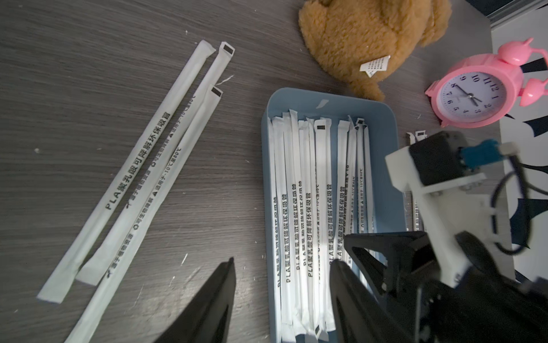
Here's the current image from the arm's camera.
[request] Is the distance from the camera to the storage box at (x=340, y=103) smaller than the distance from the camera to the spot at pixel (x=230, y=244)? Answer yes or no.
[reply] no
[request] Which is closer: the spot at pixel (x=386, y=237), the spot at pixel (x=120, y=11)?
[reply] the spot at pixel (x=386, y=237)
[request] Compute the depth of the spot at pixel (x=206, y=94) in camera coordinates. Roughly is fine.
[reply] 199mm
